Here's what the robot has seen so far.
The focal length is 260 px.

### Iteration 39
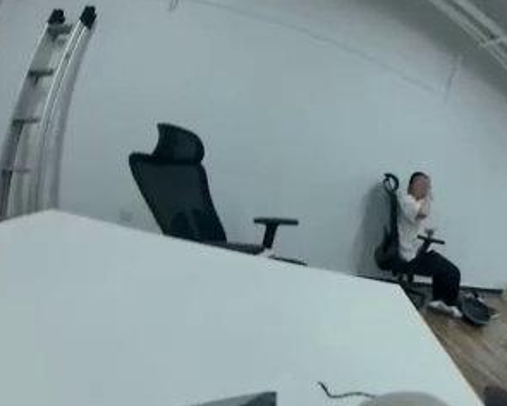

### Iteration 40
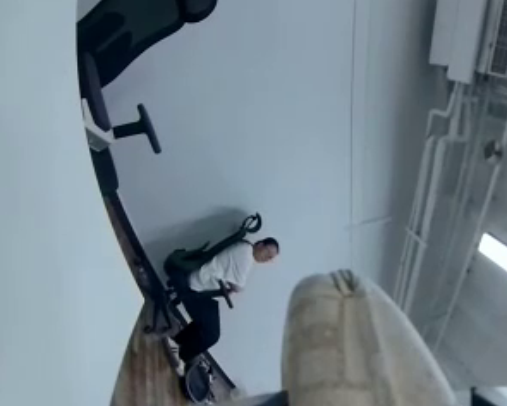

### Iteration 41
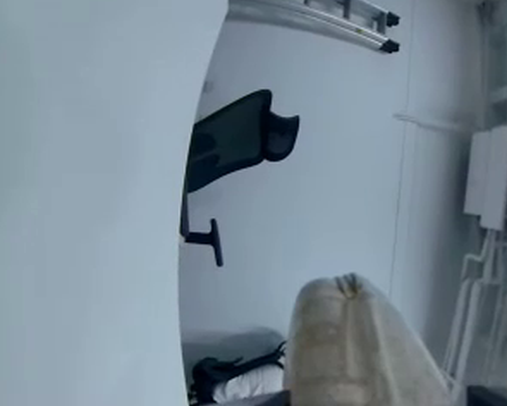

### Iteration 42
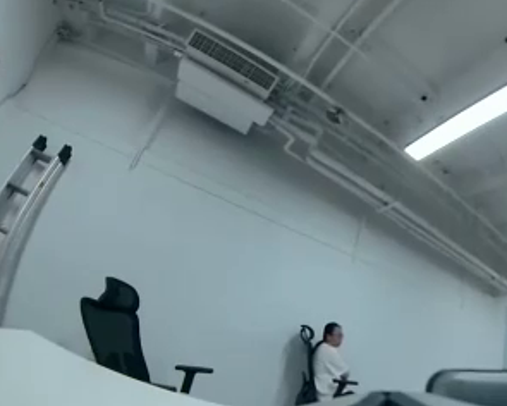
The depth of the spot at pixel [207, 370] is 1.43 meters.
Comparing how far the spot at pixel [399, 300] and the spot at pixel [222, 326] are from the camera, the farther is the spot at pixel [399, 300].
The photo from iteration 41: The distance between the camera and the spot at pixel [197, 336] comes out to 2.10 meters.
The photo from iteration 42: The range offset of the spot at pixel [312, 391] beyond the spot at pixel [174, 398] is 1.18 meters.
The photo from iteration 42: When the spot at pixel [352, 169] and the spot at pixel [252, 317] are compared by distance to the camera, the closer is the spot at pixel [252, 317].
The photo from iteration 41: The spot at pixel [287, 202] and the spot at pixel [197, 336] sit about 1.33 meters from each other.
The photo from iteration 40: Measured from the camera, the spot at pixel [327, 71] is 2.03 meters away.
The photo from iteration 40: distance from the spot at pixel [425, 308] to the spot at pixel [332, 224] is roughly 2.22 meters
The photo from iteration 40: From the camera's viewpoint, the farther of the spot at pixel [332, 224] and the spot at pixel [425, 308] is the spot at pixel [425, 308].
